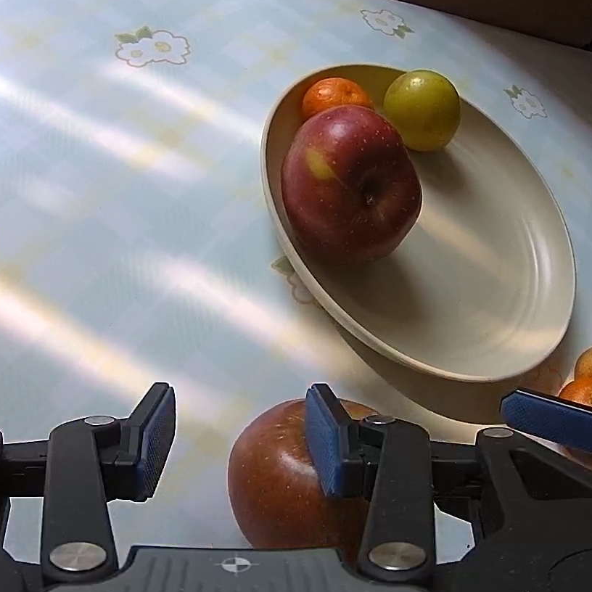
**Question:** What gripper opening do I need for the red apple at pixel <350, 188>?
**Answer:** About 57 millimeters

